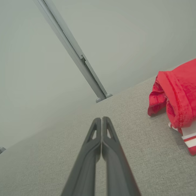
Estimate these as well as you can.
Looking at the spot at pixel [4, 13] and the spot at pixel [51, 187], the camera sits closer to the spot at pixel [51, 187].
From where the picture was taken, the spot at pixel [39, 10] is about 65.0 cm away.
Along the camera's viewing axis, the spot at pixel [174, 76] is 25.1 cm out.
